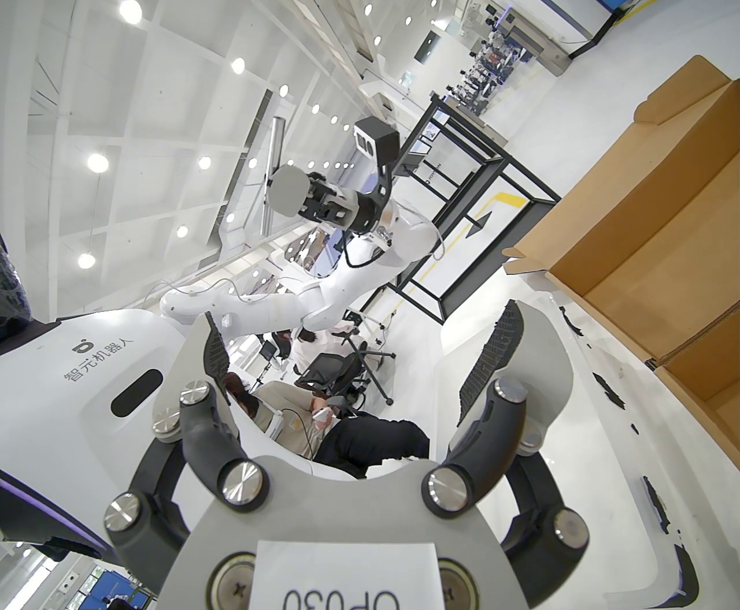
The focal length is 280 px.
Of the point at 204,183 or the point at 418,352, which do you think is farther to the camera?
the point at 204,183

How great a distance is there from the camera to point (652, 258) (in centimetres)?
32.3

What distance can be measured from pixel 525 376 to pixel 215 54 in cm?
448.5

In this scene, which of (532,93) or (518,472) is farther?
(532,93)

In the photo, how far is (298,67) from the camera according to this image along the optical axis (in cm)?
421.7

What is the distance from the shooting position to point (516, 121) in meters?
3.953

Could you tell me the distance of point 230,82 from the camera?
348.6 centimetres

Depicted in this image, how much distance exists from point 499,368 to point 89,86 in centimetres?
385.7

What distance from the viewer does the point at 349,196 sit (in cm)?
37.1

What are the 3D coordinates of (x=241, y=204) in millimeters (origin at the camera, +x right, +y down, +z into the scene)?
(-1922, -1609, 4795)

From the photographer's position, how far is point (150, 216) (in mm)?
3658

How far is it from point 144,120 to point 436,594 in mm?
4187

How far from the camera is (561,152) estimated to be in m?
2.245

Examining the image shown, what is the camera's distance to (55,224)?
276.2 centimetres

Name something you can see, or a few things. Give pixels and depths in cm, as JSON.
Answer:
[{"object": "like tag", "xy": [347, 577], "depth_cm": 4.6}]

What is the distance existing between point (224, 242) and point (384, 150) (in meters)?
5.284

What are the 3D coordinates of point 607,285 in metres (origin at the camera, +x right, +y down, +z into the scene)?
(0.348, -0.018, 0.363)

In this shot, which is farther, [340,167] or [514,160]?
[340,167]
